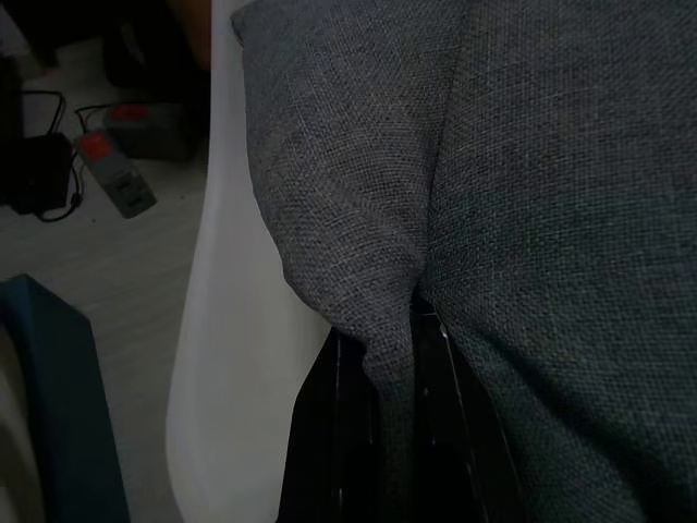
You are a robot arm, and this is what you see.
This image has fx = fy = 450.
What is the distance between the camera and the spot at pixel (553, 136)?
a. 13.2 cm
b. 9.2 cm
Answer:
b.
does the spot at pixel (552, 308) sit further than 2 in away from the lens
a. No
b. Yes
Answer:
b.
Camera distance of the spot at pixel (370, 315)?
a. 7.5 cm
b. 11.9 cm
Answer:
a.
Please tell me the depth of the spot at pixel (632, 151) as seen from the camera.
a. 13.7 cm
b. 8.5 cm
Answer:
b.
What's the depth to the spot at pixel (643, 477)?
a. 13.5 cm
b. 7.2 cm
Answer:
b.
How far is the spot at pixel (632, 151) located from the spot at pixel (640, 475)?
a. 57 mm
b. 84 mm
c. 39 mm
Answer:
a.
